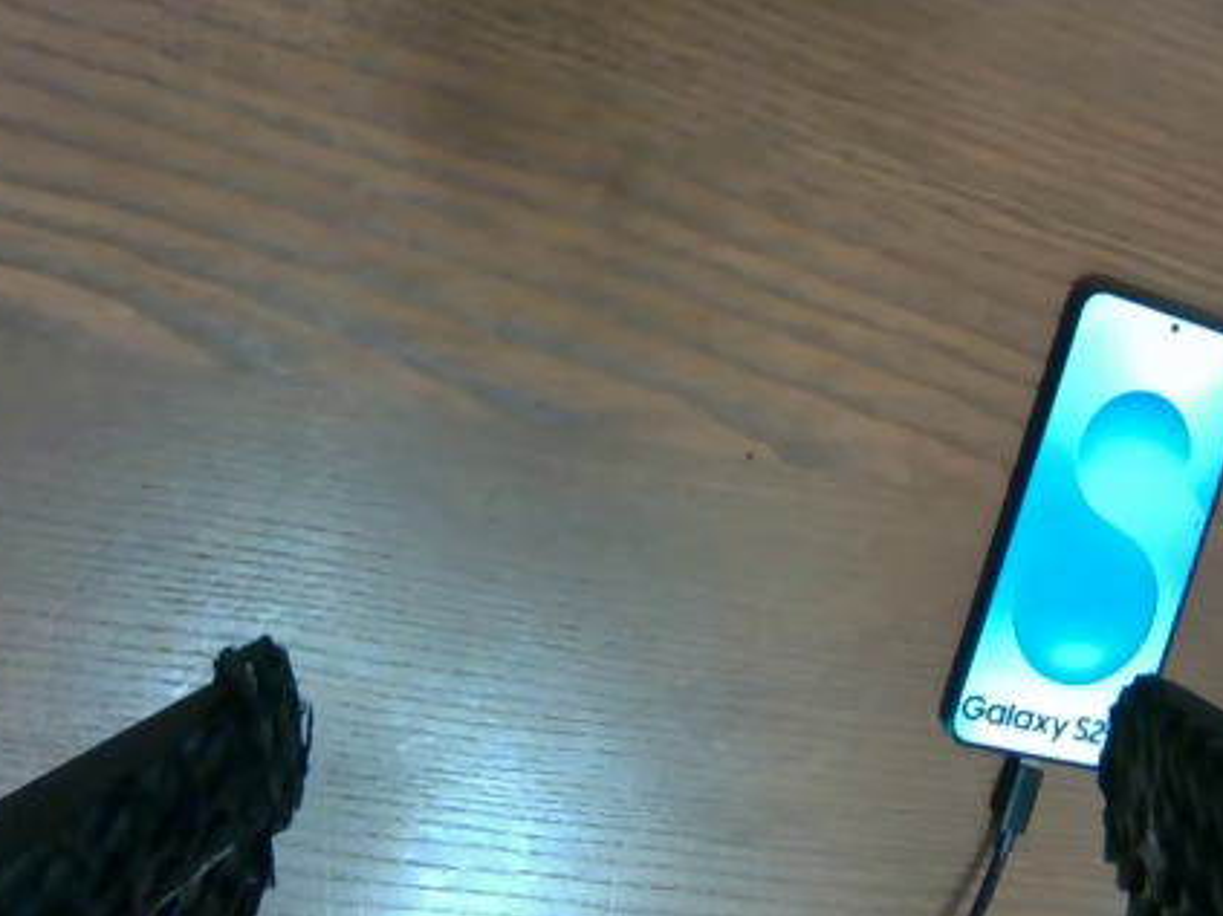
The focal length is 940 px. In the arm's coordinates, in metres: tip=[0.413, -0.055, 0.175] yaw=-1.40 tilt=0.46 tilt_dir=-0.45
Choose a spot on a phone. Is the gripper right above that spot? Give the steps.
Phone: at (1155, 362)
Where the gripper would land: (524, 464)
Gap right in the picture ≈ 0.205 m
Gap up in the picture ≈ 0.030 m
Picture right, in the arm's axes = (cos(yaw), sin(yaw)) = (cos(-1.40), sin(-1.40)) = (0.170, -0.985)
Picture up, in the arm's axes = (-sin(yaw), cos(yaw)) = (0.985, 0.170)
Move = gap right * picture right + gap up * picture up = 0.205 * (0.170, -0.985) + 0.030 * (0.985, 0.170) = (0.064, -0.197) m
New position = tip + move = (0.413, -0.055) + (0.064, -0.197) = (0.477, -0.252) m
Distance to move = sqrt(0.064^2 + (-0.197)^2) = 0.207 m
Lined up (within 0.02 m)? 0.207 >= 0.02, so no
